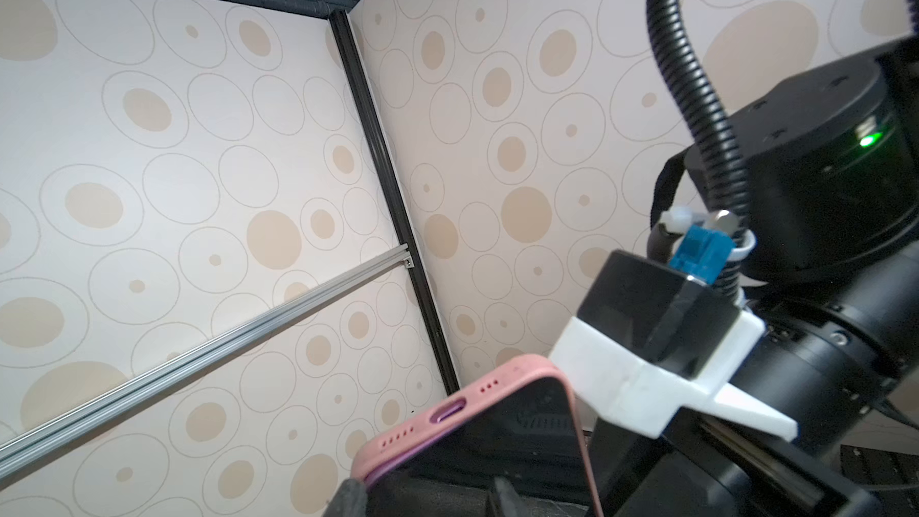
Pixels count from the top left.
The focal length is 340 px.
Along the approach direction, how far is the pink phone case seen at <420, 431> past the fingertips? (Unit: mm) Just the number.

14

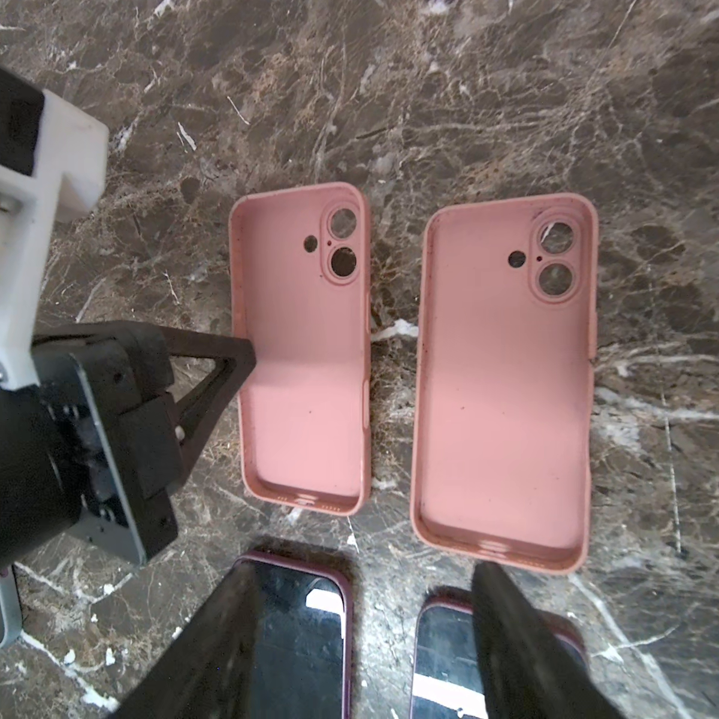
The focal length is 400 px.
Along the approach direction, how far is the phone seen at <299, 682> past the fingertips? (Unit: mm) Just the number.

52

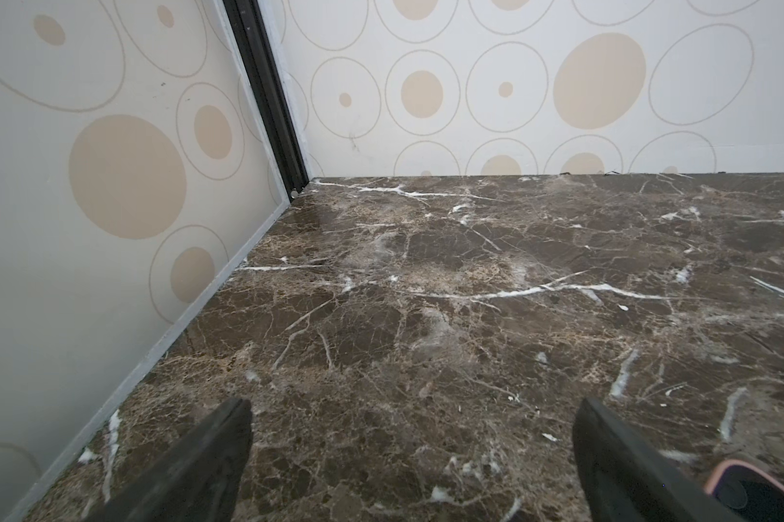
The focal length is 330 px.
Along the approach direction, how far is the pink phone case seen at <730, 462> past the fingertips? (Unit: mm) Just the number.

32

